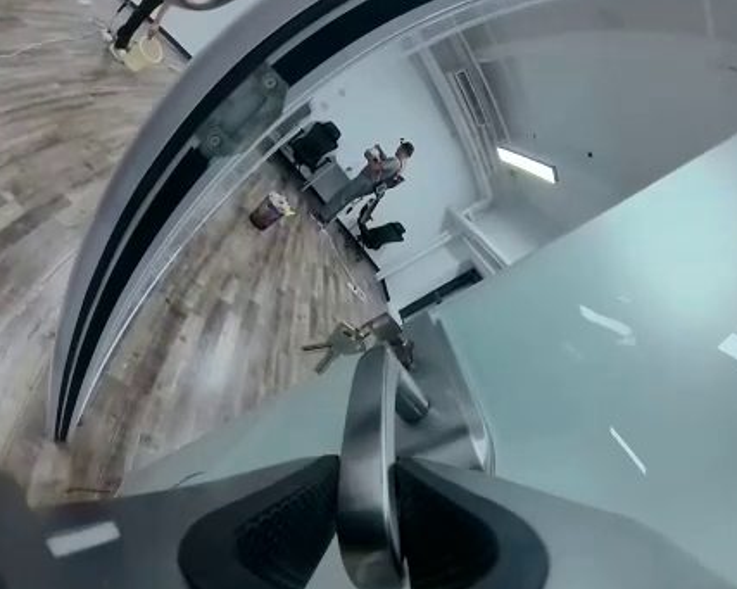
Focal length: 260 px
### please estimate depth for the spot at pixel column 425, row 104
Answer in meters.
Around 3.41 m

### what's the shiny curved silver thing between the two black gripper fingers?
a door handle

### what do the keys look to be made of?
metal

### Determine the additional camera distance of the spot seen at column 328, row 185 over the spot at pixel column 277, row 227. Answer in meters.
Around 1.55 m

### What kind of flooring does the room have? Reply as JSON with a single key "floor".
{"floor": "wood-look planks"}

